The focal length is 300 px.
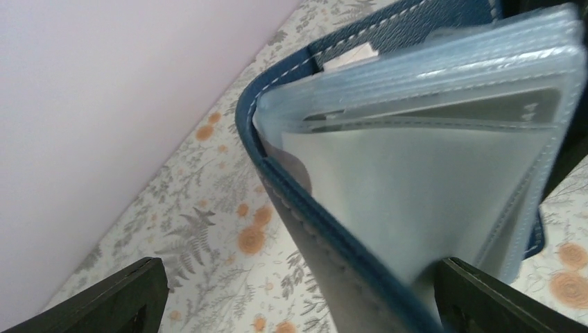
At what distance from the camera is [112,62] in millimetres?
461

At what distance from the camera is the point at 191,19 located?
0.546 meters

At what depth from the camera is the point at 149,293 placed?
0.237 ft

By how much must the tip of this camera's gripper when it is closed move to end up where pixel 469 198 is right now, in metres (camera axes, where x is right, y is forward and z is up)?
(0.045, -0.016, 0.026)

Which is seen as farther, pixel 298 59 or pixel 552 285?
pixel 552 285

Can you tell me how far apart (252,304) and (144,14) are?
0.475 metres

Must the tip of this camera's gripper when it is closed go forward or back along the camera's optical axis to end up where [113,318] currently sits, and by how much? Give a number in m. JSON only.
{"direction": "back", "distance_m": 0.033}

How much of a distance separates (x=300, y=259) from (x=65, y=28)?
449 millimetres

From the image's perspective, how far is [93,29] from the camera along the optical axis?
42.4 centimetres

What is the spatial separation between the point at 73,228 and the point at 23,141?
0.550ft

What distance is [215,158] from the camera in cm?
57.4

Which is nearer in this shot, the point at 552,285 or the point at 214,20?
the point at 552,285

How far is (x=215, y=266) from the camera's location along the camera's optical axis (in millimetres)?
459

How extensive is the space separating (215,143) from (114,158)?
0.177m

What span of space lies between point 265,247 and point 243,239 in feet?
0.133

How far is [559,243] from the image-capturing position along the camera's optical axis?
1.176ft

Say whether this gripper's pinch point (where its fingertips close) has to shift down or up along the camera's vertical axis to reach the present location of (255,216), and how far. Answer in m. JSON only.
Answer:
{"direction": "down", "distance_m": 0.048}

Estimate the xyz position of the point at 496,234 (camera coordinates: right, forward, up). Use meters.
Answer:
(0.059, 0.088, -0.020)

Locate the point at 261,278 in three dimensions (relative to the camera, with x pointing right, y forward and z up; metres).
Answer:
(-0.048, 0.430, -0.162)

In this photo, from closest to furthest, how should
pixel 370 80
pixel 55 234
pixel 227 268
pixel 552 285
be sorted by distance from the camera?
pixel 370 80, pixel 552 285, pixel 227 268, pixel 55 234

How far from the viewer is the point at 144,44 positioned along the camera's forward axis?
493 millimetres

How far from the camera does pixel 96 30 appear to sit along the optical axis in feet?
1.406

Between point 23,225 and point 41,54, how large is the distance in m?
0.249

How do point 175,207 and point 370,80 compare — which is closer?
point 370,80

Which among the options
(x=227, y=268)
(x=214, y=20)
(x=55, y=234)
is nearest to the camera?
(x=227, y=268)

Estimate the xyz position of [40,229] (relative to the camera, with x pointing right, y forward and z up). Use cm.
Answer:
(-39.4, 45.9, -9.8)

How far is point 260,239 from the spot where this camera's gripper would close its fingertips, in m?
0.380
